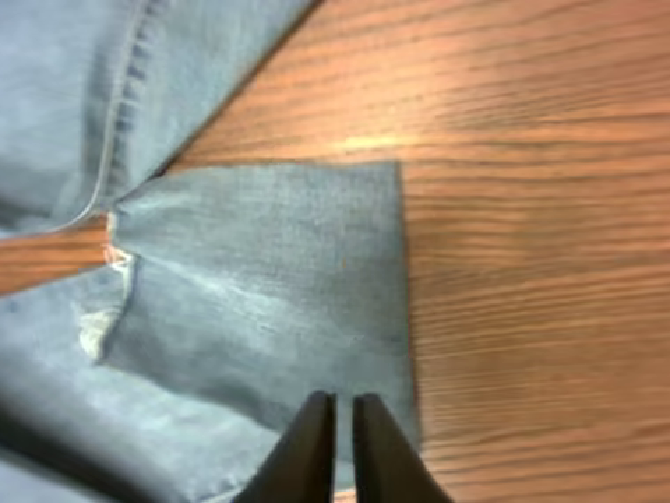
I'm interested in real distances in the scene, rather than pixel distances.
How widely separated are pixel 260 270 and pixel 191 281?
0.040m

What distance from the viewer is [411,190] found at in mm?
234

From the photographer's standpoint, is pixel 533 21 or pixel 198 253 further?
pixel 198 253

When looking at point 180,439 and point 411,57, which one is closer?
point 411,57

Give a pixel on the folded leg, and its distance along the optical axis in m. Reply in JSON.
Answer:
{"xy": [261, 292], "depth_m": 0.253}

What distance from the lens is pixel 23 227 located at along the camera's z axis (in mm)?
264

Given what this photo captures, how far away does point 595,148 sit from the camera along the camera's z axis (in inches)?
8.65

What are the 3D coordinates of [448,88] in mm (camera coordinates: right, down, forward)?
(57, -81, 224)

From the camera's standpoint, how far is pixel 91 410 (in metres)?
0.279

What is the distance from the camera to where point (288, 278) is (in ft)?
0.820

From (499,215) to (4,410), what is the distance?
320 mm

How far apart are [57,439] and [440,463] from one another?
236 mm

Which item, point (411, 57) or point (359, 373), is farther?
point (359, 373)

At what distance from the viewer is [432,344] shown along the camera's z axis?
246mm

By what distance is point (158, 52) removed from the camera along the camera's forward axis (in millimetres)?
238

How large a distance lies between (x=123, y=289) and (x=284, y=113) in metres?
0.137

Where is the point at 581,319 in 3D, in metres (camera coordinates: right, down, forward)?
(0.129, 0.035, 0.234)

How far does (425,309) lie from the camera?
243 millimetres
